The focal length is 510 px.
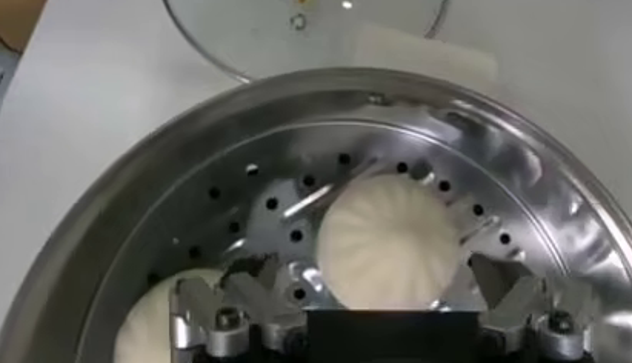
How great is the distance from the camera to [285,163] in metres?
0.298

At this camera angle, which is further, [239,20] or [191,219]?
[239,20]

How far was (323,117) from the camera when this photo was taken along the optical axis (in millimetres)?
294

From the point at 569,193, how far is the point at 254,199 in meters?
0.167

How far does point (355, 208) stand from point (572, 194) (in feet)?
0.347

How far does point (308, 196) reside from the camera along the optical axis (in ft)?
0.972

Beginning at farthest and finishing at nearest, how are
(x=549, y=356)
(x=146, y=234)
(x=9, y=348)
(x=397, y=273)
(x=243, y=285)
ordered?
(x=146, y=234), (x=397, y=273), (x=9, y=348), (x=243, y=285), (x=549, y=356)

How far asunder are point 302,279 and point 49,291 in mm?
123

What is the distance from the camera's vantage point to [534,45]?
48.1 cm

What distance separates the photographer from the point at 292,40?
0.463 meters

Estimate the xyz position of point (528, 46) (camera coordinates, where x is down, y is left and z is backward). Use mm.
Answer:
(-132, -210, -480)

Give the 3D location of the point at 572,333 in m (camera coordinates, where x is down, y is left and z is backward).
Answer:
(0.044, -0.075, -0.145)

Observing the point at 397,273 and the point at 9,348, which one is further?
the point at 397,273

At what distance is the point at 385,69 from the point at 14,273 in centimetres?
35.1

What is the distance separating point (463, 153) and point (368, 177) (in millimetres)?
58

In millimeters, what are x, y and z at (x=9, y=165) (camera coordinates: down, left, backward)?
(-14, 251, -437)

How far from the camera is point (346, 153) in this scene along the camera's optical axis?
301 millimetres

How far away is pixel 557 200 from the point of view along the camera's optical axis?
0.255 meters

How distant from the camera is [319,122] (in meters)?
0.297

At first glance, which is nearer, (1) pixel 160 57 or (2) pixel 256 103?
(2) pixel 256 103

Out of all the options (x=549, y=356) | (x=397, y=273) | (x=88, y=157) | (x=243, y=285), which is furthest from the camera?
(x=88, y=157)

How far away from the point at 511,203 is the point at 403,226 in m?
0.086

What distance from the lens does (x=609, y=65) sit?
19.00 inches
